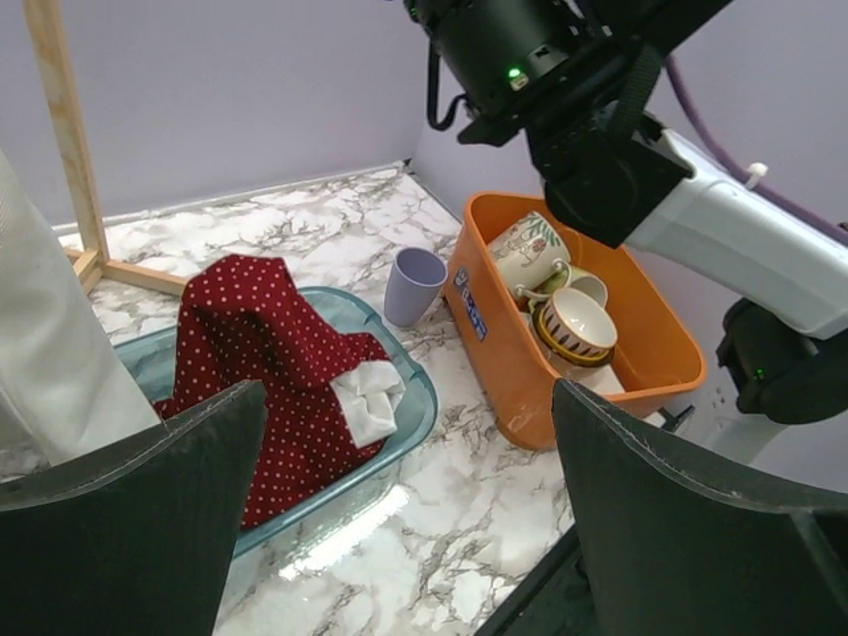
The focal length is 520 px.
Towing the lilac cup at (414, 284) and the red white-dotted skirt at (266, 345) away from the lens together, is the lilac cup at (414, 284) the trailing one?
No.
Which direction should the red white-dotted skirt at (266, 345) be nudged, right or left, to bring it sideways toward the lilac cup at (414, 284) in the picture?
Right.
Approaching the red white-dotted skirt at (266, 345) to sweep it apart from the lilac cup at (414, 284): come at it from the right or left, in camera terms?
Right.
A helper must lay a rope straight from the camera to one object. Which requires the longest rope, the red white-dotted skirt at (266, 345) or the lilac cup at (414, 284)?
The lilac cup.
